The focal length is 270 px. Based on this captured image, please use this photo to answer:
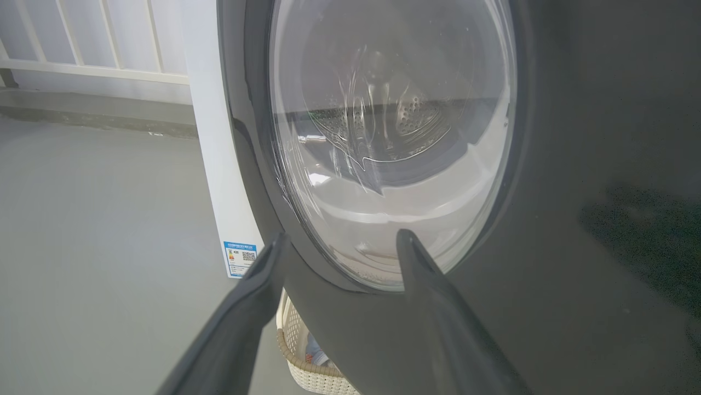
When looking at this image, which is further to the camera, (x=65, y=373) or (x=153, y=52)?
(x=153, y=52)

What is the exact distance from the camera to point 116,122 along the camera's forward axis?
1.038 metres

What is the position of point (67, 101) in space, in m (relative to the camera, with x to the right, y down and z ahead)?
(-1.155, -0.379, 1.067)

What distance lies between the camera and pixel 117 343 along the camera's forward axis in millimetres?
481

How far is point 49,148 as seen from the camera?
0.936 metres

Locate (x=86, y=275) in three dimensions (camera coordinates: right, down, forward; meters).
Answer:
(-0.573, 0.178, 0.578)

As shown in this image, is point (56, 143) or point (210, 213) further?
point (56, 143)

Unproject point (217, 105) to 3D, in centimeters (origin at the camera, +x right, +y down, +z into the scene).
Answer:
(-19.3, -12.8, 39.7)

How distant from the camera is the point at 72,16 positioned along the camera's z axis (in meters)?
0.911

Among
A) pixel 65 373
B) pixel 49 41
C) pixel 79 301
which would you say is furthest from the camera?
pixel 49 41

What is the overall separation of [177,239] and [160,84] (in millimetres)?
760

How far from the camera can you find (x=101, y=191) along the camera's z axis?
0.795m

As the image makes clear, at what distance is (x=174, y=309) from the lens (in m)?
0.547

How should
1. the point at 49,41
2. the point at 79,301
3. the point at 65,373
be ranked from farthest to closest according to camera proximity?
1. the point at 49,41
2. the point at 79,301
3. the point at 65,373

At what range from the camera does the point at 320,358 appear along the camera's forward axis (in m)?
0.435

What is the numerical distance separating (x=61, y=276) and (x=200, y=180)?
42.4 cm

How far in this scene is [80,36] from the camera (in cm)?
95.0

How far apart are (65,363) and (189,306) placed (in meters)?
0.203

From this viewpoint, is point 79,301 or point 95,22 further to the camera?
point 95,22

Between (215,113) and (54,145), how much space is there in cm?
103.3

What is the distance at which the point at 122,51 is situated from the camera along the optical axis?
991 millimetres

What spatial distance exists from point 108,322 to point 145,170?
21.99 inches

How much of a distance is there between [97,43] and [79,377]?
1.127 meters
